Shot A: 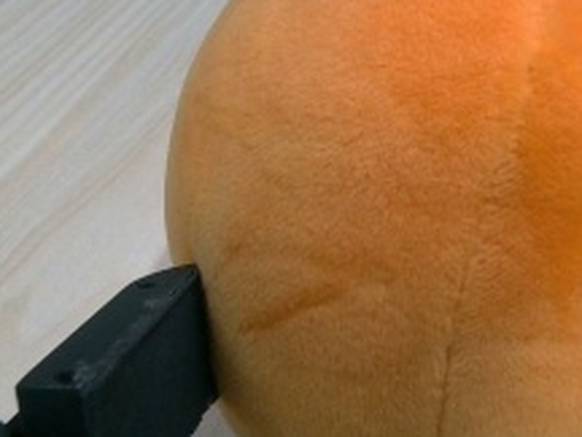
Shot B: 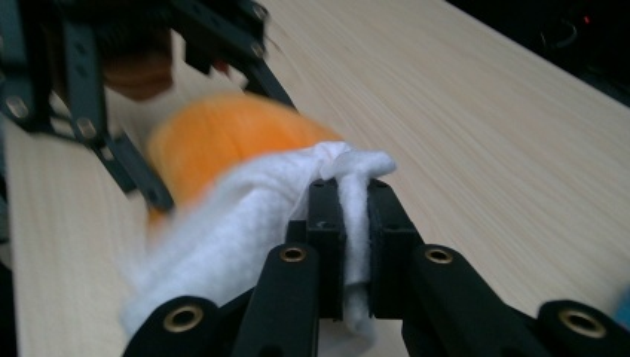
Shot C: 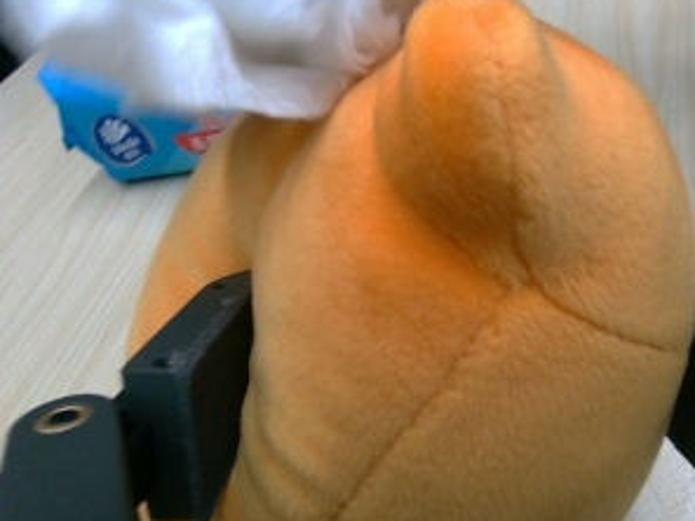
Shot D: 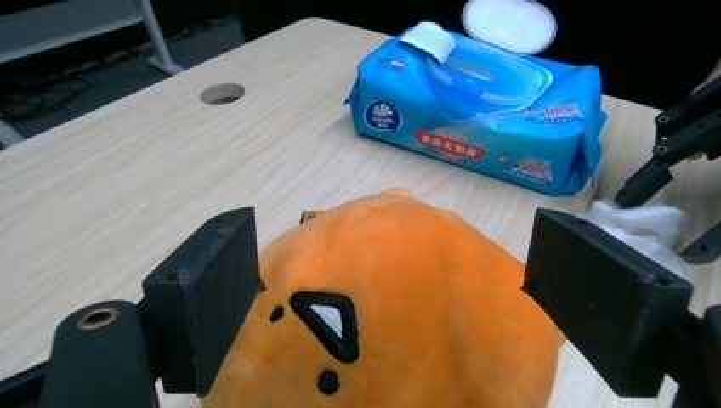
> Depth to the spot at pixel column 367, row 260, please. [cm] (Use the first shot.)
6.7 centimetres
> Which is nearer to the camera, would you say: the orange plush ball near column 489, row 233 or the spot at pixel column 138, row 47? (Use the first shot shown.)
the orange plush ball near column 489, row 233
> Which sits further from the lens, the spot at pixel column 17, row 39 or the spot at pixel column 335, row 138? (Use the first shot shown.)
the spot at pixel column 17, row 39
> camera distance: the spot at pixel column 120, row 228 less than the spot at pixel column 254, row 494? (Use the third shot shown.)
nope
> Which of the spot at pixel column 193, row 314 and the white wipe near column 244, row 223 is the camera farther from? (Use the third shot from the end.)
the white wipe near column 244, row 223
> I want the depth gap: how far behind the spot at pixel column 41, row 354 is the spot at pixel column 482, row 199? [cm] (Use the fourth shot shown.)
8.5 centimetres
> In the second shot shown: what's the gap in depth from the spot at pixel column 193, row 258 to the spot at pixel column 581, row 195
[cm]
19.3 centimetres
